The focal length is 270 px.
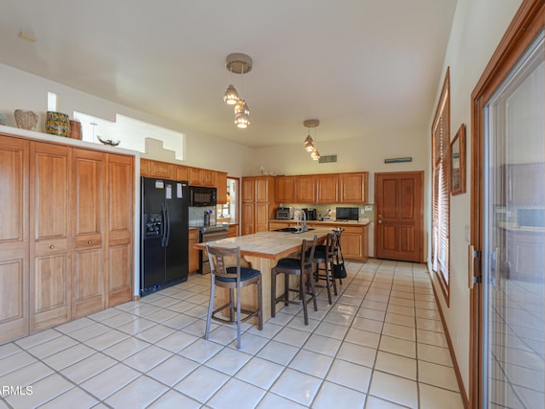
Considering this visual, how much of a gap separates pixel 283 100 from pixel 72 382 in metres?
4.05

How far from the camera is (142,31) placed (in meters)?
2.51

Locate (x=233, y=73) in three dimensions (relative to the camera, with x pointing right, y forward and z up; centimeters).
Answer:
(-49, 328, 163)

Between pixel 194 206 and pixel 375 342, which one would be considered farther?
pixel 194 206

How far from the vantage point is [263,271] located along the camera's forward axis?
3127 mm

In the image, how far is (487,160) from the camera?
1.54m

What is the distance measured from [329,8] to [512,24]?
159 centimetres

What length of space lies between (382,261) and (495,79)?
5.47m

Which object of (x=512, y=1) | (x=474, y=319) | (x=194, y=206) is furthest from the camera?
(x=194, y=206)

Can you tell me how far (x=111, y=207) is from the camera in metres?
3.50

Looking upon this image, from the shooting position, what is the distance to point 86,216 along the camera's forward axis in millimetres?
3247

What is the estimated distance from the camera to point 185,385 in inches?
80.1

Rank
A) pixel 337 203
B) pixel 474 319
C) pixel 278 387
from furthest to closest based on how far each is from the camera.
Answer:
pixel 337 203
pixel 278 387
pixel 474 319

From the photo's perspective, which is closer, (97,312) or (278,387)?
(278,387)

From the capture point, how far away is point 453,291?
2422 mm

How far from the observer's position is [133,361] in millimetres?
2331

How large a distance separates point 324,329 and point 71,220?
3170 millimetres

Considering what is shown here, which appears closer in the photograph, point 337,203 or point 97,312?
point 97,312

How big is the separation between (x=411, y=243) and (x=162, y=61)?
235 inches

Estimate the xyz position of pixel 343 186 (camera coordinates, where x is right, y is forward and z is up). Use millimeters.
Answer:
(1763, 6623, 457)

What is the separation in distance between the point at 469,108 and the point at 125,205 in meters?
3.92

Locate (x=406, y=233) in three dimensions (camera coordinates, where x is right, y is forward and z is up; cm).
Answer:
(310, 616, -66)

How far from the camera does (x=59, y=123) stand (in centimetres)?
314
